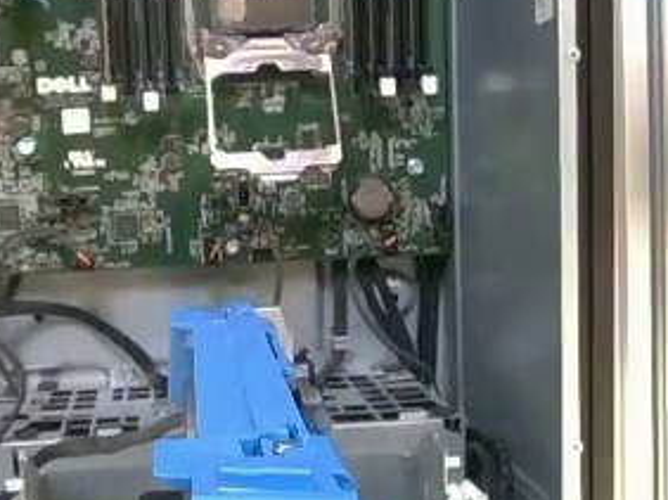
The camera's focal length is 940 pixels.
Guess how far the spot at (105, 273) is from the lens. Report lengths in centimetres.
approx. 48.0 centimetres
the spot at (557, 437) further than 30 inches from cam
no
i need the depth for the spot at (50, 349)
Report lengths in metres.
approx. 0.483 metres
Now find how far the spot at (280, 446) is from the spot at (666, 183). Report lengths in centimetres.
approx. 46.0 centimetres
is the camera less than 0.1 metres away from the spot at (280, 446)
no
